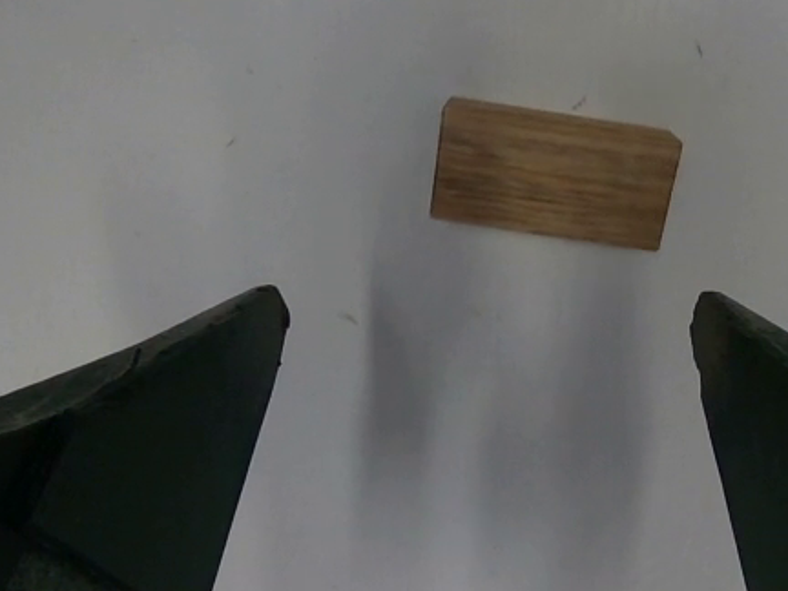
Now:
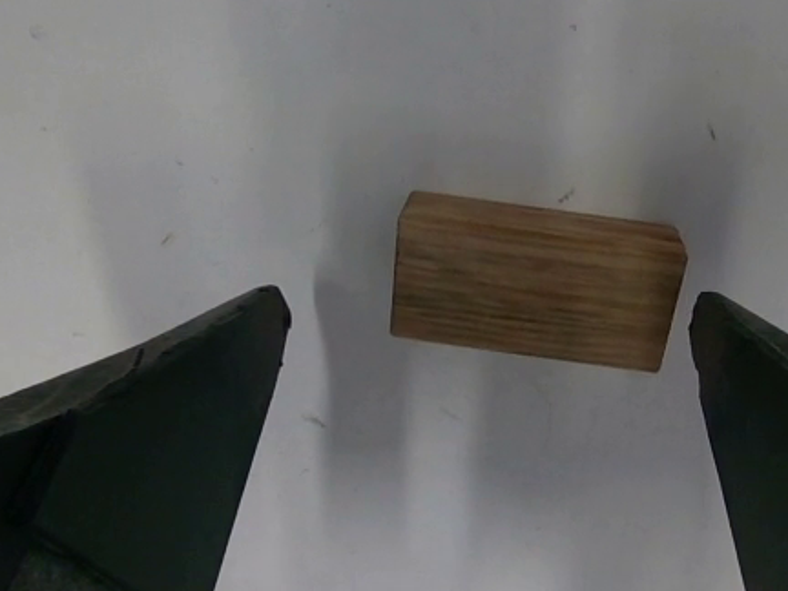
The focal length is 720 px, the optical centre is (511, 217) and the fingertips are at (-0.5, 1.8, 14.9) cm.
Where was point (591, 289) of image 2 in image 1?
[602, 172]
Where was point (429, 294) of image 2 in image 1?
[466, 177]
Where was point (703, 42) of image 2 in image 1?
out of view
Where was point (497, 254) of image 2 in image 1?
[524, 140]
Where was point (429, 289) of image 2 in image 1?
[466, 172]
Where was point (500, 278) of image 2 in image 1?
[526, 163]
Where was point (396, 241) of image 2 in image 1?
[440, 130]
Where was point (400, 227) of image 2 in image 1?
[444, 116]
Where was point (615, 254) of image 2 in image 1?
[622, 141]
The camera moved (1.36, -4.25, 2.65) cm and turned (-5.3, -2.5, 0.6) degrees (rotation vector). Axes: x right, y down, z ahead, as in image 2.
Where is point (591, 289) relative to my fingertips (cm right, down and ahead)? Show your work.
Match in image 1: (602, 172)
Lens distortion: small
Without the rotation = (602, 172) rotated by (5.3, 2.5, -0.6) degrees = (634, 103)
Disparity in y = 103 - 289 = -186 px
Pixels from centre = 103 - 217 = -114 px
Depth = (focal length · move down - pixels from centre · move ahead) / disparity = (720 · (-4.25) - (-114) · 2.65) / (-186) = (-3060 - (-302.1)) / (-186) = -2757.9 / (-186) = 14.8 cm
Right of the camera = (x - centre x) · depth / focal length = (591 - 511) · 14.8 / 720 = 1.6 cm
Down from the camera = (y - centre y) · depth / focal length = (289 - 217) · 14.8 / 720 = 1.5 cm
From the fingertips = (right, down, depth) - fingertips = (1.6, 1.5, 14.8) - (-0.5, 1.8, 14.9) = (2.1, -0.3, -0.1) cm
If I closed now, would that point be between the fingertips? maybe
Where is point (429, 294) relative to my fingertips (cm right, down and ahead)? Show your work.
Match in image 1: (466, 177)
Lens distortion: small
Without the rotation = (466, 177) rotated by (5.3, 2.5, -0.6) degrees = (496, 110)
Disparity in y = 110 - 294 = -184 px
Pixels from centre = 110 - 217 = -107 px
Depth = (focal length · move down - pixels from centre · move ahead) / disparity = (720 · (-4.25) - (-107) · 2.65) / (-184) = (-3060 - (-283.55)) / (-184) = -2776.45 / (-184) = 15.1 cm
Right of the camera = (x - centre x) · depth / focal length = (429 - 511) · 15.1 / 720 = -1.7 cm
Down from the camera = (y - centre y) · depth / focal length = (294 - 217) · 15.1 / 720 = 1.6 cm
From the fingertips = (right, down, depth) - fingertips = (-1.7, 1.6, 15.1) - (-0.5, 1.8, 14.9) = (-1.2, -0.2, 0.2) cm
If I closed now, would that point be between the fingertips? yes
